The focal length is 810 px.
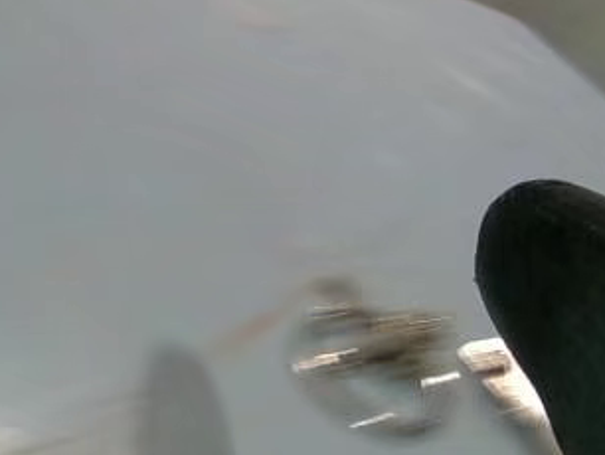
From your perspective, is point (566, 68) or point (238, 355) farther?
point (566, 68)

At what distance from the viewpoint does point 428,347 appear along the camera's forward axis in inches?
9.43

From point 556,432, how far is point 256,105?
10.41 inches

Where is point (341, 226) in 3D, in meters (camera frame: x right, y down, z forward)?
(0.013, -0.001, 0.279)

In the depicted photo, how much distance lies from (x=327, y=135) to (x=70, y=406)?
0.216 meters

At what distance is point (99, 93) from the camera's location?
28.1cm

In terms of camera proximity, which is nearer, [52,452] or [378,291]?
[52,452]

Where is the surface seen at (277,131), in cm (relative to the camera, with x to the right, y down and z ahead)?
(-1.0, -4.0, 33.0)

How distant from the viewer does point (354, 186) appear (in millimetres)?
317

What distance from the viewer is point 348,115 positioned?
38.9 cm

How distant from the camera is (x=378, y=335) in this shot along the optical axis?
0.233 m

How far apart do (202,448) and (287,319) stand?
0.058 meters

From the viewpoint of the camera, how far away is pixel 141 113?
0.283 metres

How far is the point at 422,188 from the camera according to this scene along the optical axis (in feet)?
1.139

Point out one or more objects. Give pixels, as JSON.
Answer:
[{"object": "key ring", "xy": [368, 359]}]

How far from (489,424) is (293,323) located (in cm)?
5.7

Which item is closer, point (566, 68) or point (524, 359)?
point (524, 359)

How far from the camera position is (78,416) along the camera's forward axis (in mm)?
157
